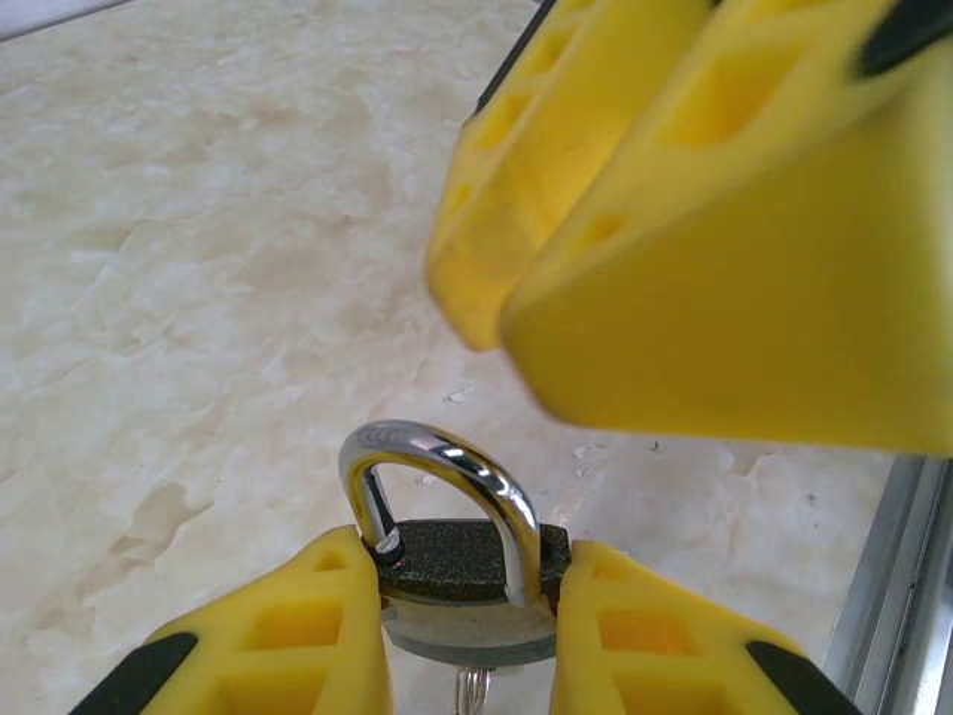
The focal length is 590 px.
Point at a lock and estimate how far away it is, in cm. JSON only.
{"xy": [468, 587], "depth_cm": 8.5}
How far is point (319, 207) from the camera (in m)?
0.401
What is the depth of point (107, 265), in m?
0.352
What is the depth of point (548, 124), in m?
0.078
